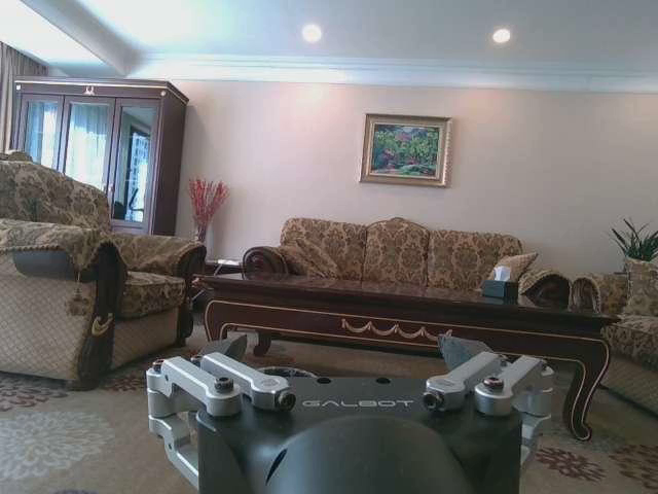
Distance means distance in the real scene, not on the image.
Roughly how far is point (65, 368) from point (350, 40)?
3268 mm

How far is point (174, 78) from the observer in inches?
159.31

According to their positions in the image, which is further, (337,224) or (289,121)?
(289,121)

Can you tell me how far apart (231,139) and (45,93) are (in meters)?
1.754

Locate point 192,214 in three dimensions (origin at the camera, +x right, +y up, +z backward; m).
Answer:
(-1.303, 0.350, -3.992)

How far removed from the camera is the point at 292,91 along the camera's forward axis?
388.8 cm

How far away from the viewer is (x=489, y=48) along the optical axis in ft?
11.311

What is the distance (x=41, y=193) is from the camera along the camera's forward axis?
2055 millimetres

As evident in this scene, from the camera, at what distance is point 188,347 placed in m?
2.440

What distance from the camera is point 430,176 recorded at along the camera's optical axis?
12.143ft

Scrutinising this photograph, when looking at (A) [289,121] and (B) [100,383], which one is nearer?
(B) [100,383]

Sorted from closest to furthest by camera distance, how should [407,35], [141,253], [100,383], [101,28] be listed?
[100,383] < [141,253] < [407,35] < [101,28]

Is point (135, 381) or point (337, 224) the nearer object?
point (135, 381)

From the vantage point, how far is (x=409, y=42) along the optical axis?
346.5 centimetres

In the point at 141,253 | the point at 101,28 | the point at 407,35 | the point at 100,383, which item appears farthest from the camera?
the point at 101,28

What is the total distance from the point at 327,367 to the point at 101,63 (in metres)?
3.676

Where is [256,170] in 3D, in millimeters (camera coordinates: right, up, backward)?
(-656, 773, -3914)

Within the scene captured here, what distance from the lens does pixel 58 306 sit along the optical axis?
162.4cm

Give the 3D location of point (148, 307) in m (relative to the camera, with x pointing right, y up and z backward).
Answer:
(-0.856, -0.279, -1.957)

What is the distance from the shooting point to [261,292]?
1733 millimetres

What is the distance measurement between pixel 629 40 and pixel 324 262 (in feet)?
9.804

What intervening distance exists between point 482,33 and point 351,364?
282.4 centimetres

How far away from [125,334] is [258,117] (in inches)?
104.75
